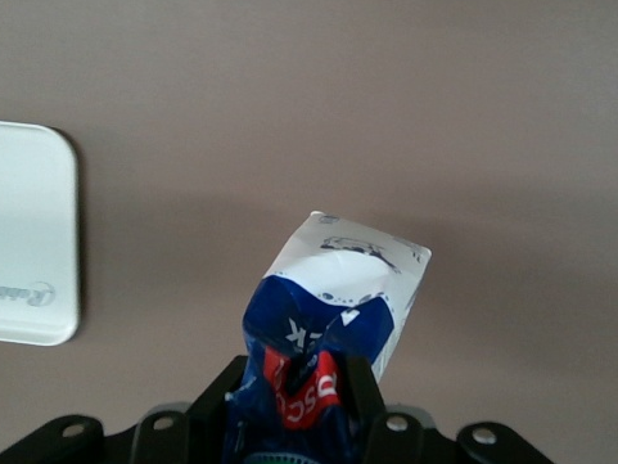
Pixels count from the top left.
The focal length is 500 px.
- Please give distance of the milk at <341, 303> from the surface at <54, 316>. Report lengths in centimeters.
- That's roughly 43.5 cm.
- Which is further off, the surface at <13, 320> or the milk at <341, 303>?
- I'd go with the surface at <13, 320>.
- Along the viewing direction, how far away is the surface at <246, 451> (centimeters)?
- I'd estimate 13.0 cm.
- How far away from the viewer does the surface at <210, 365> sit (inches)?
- Its depth is about 20.3 in.
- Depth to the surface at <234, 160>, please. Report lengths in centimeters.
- It's about 45.5 cm away.
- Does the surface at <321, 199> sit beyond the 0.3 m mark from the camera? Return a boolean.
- True
